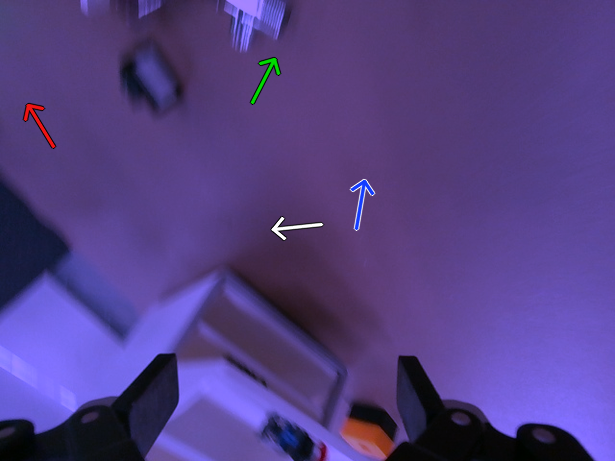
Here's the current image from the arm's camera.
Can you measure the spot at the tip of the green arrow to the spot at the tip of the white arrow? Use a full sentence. The straight-line distance between the spot at the tip of the green arrow and the spot at the tip of the white arrow is 0.203 m.
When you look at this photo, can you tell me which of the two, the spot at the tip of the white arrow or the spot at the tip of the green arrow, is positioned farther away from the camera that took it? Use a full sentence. Checking the spot at the tip of the white arrow against the spot at the tip of the green arrow, the farther from the camera turns out to be the spot at the tip of the white arrow.
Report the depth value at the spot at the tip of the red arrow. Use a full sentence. The z-distance from the camera to the spot at the tip of the red arrow is 0.474 m.
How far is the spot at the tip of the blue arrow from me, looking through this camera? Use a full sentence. Judging by eye, the spot at the tip of the blue arrow is 0.330 m from the camera.
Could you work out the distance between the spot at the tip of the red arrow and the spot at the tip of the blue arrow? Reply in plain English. Straight-line distance, the spot at the tip of the red arrow to the spot at the tip of the blue arrow: 0.450 m.
